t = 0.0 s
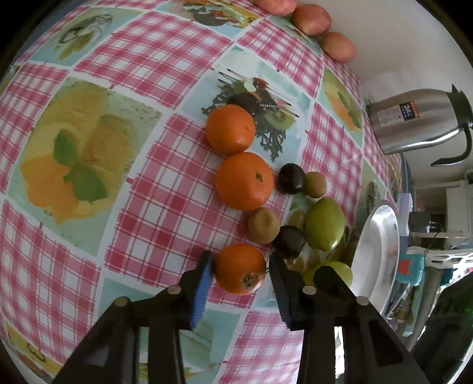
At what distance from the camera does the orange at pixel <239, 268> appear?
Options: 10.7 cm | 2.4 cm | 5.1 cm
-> 10.7 cm
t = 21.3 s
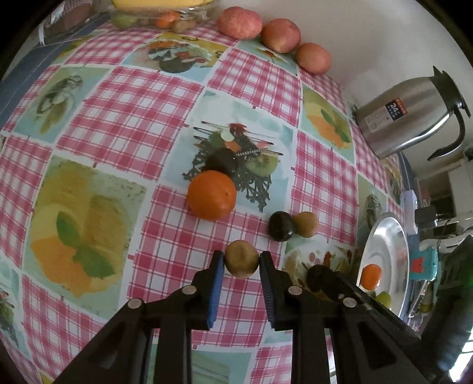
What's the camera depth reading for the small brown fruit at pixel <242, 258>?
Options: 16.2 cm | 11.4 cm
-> 11.4 cm
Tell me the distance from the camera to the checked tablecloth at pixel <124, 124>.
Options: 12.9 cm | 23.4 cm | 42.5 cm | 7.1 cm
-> 12.9 cm
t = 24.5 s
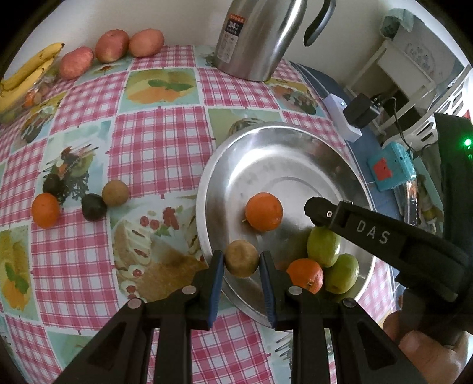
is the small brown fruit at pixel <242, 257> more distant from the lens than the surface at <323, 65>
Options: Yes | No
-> No
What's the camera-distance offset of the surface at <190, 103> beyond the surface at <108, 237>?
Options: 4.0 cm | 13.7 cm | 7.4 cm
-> 7.4 cm
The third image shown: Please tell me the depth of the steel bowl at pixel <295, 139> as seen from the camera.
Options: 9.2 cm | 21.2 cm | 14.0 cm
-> 21.2 cm
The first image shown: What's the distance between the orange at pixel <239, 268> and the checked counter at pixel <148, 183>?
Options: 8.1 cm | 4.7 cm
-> 8.1 cm
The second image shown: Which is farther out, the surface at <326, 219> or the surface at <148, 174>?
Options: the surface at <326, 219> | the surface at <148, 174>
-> the surface at <326, 219>
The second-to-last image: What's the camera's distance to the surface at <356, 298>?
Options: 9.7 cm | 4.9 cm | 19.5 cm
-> 9.7 cm
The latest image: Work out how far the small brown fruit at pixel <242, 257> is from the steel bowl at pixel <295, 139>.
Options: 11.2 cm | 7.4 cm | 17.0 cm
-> 17.0 cm
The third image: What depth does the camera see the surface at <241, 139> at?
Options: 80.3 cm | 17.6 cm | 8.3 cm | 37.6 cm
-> 17.6 cm
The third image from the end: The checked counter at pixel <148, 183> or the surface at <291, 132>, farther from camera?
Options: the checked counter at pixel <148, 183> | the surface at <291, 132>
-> the surface at <291, 132>
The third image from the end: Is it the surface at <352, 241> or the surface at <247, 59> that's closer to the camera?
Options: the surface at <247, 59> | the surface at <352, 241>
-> the surface at <247, 59>
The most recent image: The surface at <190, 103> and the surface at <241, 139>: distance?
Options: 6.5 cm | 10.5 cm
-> 10.5 cm
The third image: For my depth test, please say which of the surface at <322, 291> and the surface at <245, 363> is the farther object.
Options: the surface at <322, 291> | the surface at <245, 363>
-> the surface at <322, 291>
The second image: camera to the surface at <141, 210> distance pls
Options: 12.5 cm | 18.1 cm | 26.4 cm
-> 12.5 cm
